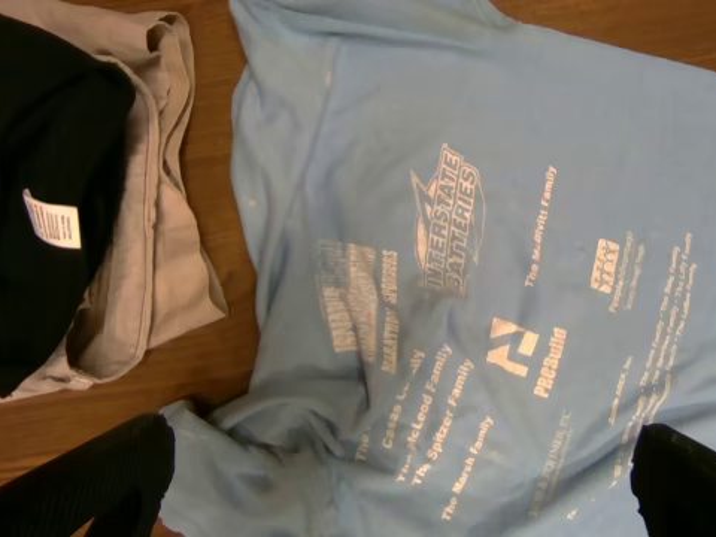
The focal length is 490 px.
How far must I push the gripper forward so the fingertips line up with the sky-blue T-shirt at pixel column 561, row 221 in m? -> 0.297 metres.
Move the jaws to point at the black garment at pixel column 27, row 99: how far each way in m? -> 0.218 metres to the left, 0.039 metres up.
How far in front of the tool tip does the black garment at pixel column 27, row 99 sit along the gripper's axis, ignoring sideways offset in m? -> 0.218 metres.
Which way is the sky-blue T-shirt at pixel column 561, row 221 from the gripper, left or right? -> Right.
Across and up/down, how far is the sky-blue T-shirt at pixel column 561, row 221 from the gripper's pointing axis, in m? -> 0.124 metres to the right, 0.065 metres down.
